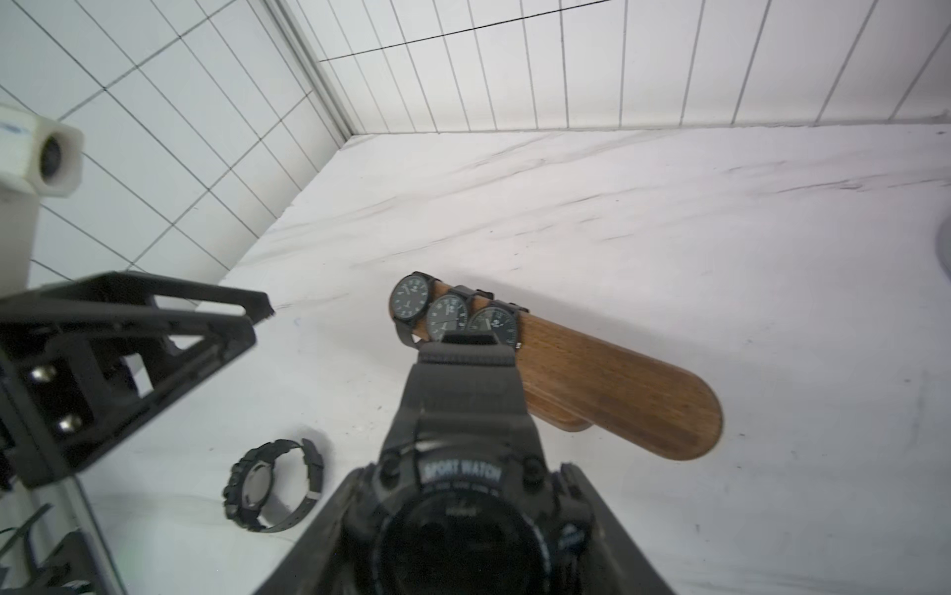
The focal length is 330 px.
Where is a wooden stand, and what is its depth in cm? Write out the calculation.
Location: (589, 383)
Opposite edges: (601, 426), (629, 350)
Size in pixels = sqrt((629 - 601)**2 + (426 - 350)**2) = 81 px
Physical size ~ 4.8 cm
Distance = focal length * physical size / size in pixels = 330 * 4.8 / 81 = 19.6 cm
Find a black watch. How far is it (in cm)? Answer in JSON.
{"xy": [447, 317], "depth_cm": 26.9}
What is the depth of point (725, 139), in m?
0.40
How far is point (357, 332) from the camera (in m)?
0.42
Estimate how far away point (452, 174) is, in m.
0.54
